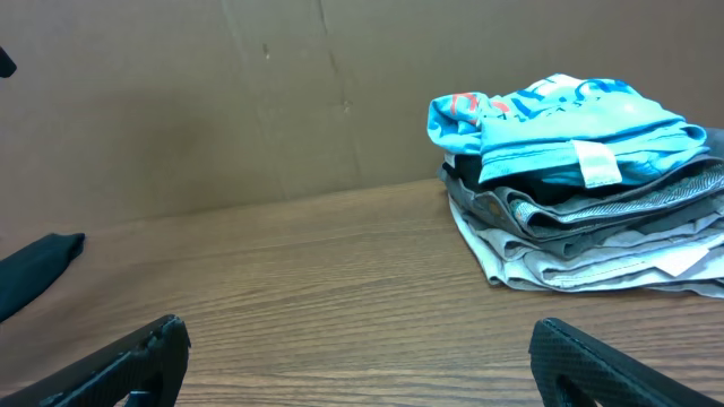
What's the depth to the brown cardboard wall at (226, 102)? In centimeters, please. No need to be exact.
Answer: 61
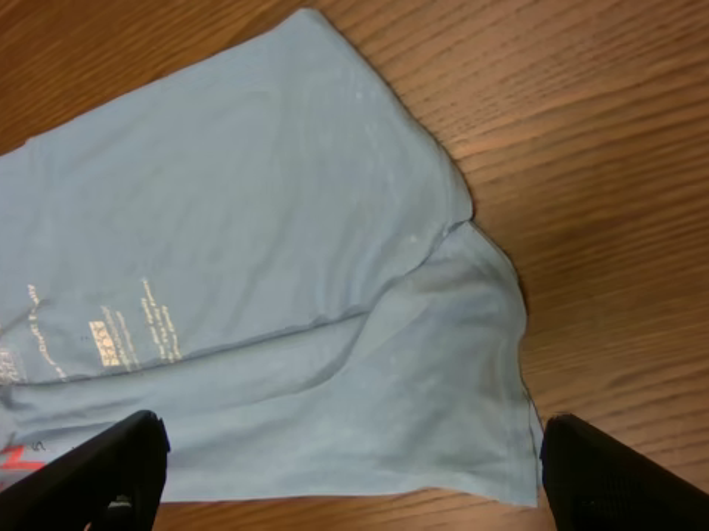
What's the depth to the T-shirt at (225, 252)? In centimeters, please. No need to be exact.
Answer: 35
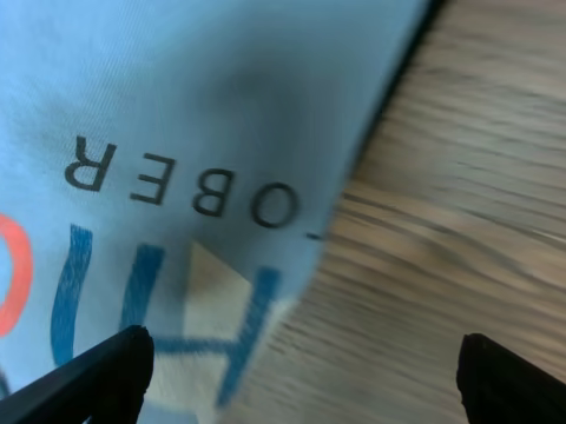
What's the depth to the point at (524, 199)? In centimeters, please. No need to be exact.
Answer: 11
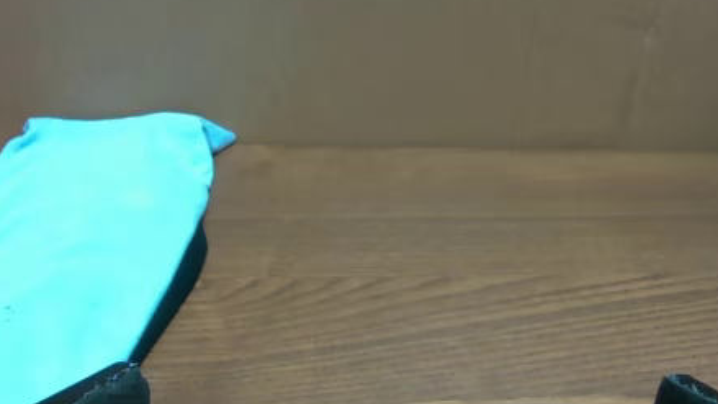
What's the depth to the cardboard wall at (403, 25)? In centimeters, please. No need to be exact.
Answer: 57
